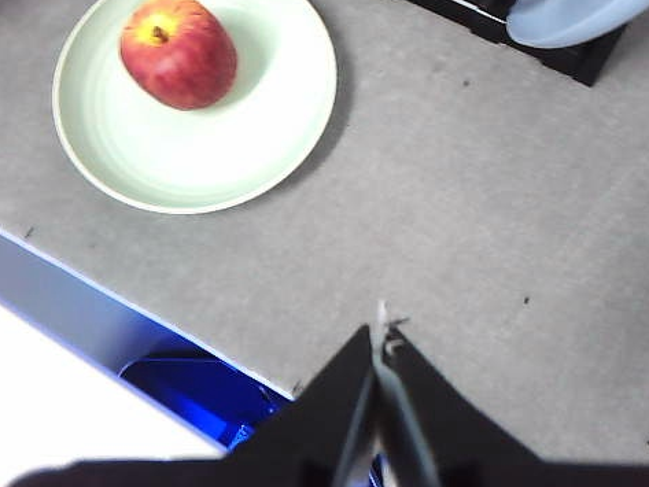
Q: So how far away from us is the spot at (347,375) in this picture?
[1] 5.5 cm [2] 10.5 cm
A: [2]
Q: Depth reading at the spot at (509,438)?
[1] 4.8 cm [2] 15.3 cm [3] 27.4 cm [4] 8.5 cm
A: [4]
Q: How far does the camera sit from the spot at (350,261)?
[1] 28.5 cm [2] 18.9 cm [3] 42.9 cm [4] 12.6 cm
A: [3]
